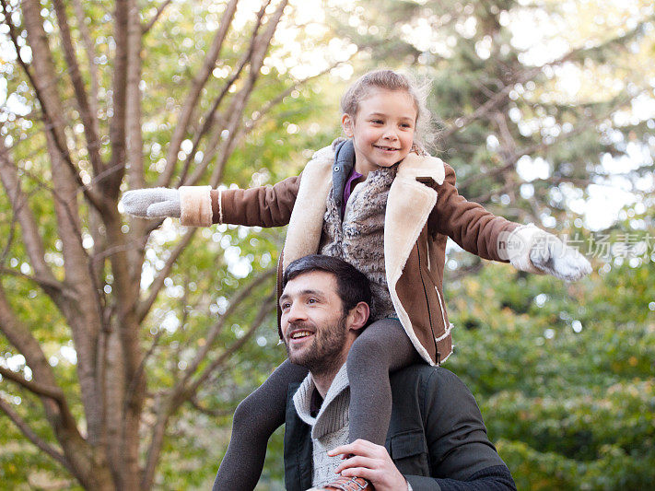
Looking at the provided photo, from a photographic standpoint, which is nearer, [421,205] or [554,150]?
[421,205]

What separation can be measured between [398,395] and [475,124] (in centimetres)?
1155

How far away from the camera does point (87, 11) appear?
6.44 m

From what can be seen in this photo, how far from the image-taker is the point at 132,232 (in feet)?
18.2

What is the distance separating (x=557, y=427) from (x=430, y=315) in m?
7.42

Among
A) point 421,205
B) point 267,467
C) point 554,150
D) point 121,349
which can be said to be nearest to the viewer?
point 421,205

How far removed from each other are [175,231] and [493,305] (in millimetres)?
4708

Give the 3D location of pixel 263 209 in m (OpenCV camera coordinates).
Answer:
(-0.21, -0.12, 2.57)

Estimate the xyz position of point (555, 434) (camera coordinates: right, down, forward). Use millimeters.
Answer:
(2748, 2281, 9443)

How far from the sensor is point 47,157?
26.7 ft

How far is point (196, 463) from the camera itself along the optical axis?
9729 mm

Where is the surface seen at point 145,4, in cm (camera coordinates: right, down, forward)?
(-161, -213, 693)

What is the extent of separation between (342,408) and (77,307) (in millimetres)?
3570

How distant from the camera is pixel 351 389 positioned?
2.18 metres

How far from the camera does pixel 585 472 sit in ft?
29.5

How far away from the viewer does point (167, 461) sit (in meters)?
8.76

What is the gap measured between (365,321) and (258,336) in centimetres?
588

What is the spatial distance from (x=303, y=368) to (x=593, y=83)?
14.1m

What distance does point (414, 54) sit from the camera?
14139 mm

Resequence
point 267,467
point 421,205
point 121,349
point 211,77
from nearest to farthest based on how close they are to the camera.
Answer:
point 421,205 → point 121,349 → point 211,77 → point 267,467

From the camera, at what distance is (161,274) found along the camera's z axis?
539 cm

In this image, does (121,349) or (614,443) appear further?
(614,443)

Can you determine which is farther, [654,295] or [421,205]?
[654,295]
